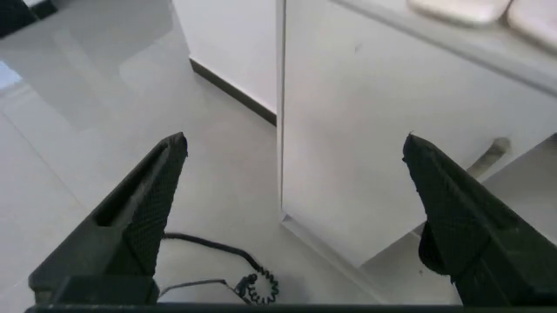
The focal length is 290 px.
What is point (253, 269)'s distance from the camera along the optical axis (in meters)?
0.71

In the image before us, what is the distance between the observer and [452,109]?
278mm

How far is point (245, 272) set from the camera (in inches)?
27.97

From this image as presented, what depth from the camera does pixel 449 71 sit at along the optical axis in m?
0.26

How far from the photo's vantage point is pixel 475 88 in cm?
25.1

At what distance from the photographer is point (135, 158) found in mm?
847

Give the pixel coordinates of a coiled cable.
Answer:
(251,260)

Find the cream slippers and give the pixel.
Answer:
(470, 9)

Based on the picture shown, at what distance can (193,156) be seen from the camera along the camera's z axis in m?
0.86
